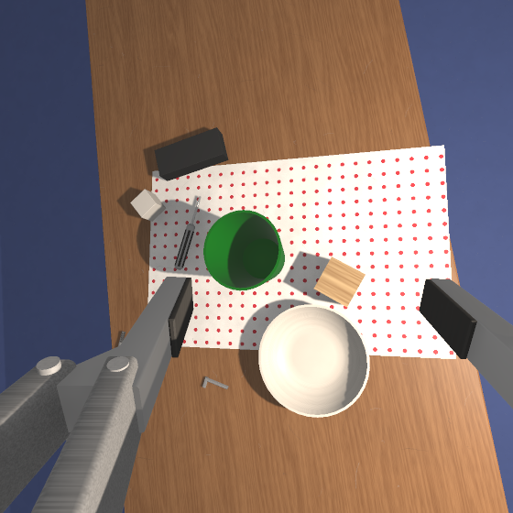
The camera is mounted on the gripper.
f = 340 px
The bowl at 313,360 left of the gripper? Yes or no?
no
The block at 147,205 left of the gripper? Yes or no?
yes
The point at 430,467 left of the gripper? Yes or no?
no
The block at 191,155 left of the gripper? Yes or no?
yes
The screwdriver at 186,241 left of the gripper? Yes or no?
yes
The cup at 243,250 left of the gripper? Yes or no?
yes
